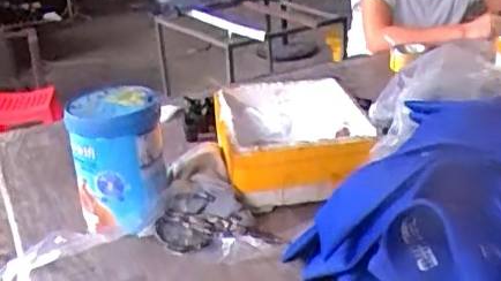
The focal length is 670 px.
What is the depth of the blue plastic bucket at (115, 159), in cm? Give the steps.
Opposite edges: (115, 86), (126, 234)
Real size ≈ 21.7 cm
Apparent size = √((126 − 115)² + (234 − 86)²) = 148 px
Distance = focal length × real size / apparent size = 670 × 21.7 / 148 = 98.2 cm
